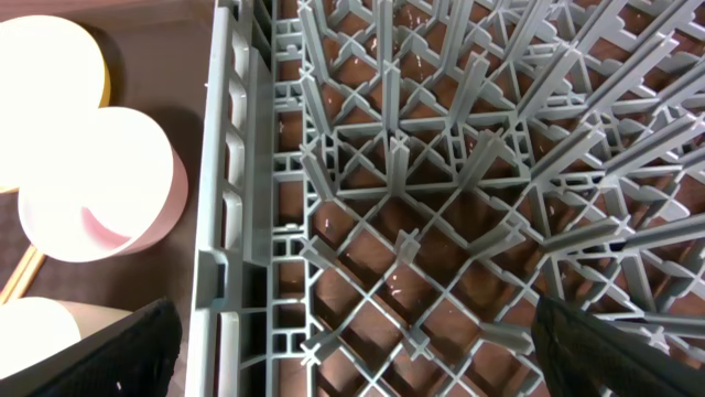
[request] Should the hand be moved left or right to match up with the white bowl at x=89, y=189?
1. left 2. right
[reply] 1
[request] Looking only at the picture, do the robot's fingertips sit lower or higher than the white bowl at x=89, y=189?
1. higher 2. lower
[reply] 2
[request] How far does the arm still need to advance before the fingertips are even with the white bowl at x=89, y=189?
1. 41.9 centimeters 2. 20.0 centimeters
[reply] 2
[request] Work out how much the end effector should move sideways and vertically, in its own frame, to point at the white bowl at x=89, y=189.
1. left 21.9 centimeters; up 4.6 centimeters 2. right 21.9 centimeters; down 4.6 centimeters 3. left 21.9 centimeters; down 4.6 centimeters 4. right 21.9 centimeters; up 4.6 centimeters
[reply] 3
